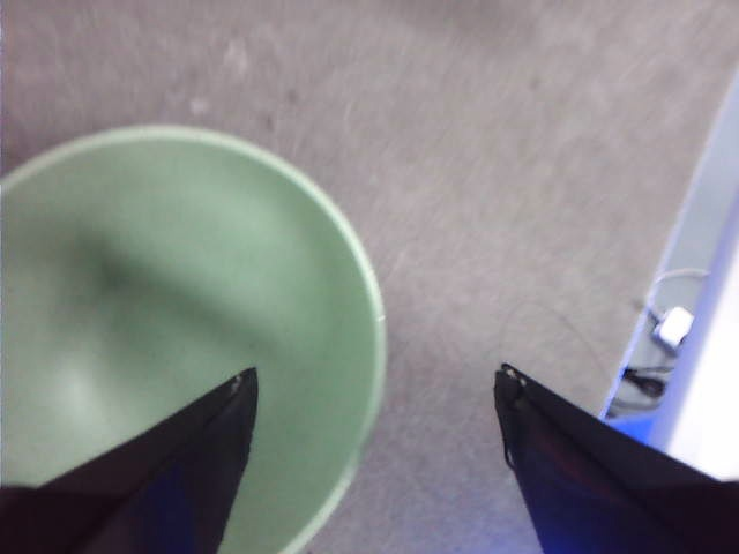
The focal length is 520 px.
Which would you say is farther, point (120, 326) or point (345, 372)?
point (120, 326)

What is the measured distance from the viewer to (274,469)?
0.215m

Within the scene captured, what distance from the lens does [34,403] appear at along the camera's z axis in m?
0.211

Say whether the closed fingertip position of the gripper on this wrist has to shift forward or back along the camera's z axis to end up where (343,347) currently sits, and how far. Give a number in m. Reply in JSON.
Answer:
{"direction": "forward", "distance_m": 0.086}

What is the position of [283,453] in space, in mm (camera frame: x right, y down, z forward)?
(-40, 73, 219)

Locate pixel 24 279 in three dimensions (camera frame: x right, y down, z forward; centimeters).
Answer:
(-13.9, 0.1, 20.7)

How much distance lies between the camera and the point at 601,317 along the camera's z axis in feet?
1.033

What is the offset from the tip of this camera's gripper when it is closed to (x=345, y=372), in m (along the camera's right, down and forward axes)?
(-0.013, 0.012, 0.082)

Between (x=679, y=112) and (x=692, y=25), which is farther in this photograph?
(x=692, y=25)

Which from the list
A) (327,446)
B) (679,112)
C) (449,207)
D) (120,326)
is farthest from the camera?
(679,112)

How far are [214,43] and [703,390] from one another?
0.363m

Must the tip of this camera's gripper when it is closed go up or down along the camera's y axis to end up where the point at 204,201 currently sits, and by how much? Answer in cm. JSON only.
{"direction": "up", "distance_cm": 5.8}

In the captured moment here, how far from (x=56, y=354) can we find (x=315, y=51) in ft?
0.757

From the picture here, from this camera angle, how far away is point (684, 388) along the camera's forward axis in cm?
30.9

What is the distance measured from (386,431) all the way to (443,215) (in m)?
0.130

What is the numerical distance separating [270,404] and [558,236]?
20.0 centimetres

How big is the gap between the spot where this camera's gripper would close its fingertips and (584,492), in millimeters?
56

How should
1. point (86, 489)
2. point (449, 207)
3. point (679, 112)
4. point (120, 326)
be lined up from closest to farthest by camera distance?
point (86, 489) < point (120, 326) < point (449, 207) < point (679, 112)

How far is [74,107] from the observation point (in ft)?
0.987

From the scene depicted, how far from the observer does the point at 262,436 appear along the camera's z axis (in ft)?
0.771

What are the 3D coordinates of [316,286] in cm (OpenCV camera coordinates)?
(-2.7, 0.4, 22.7)

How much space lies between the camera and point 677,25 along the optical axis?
391mm

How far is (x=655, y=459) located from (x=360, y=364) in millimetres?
134

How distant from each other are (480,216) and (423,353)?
0.093m

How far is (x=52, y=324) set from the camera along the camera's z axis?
222 millimetres

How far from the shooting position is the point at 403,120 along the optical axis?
1.080 feet

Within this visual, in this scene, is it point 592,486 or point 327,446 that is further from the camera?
point 327,446
